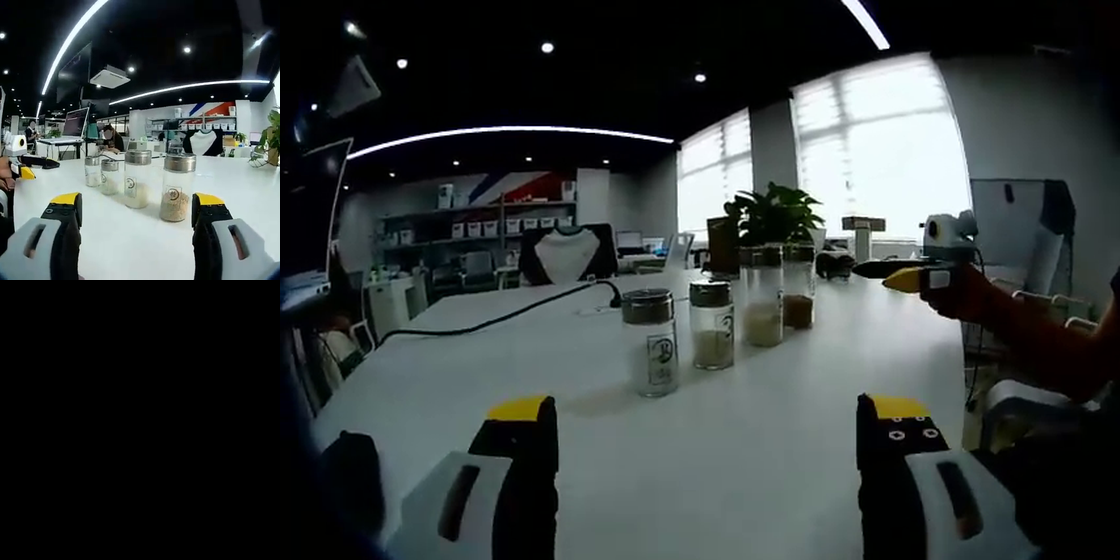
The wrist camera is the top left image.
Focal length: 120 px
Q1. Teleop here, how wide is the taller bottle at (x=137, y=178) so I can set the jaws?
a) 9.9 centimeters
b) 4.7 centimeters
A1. b

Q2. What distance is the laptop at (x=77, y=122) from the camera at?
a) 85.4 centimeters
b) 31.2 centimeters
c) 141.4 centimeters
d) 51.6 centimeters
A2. a

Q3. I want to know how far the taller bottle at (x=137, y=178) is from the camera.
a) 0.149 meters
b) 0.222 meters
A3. b

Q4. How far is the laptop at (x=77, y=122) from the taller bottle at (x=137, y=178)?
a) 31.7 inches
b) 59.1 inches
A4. a

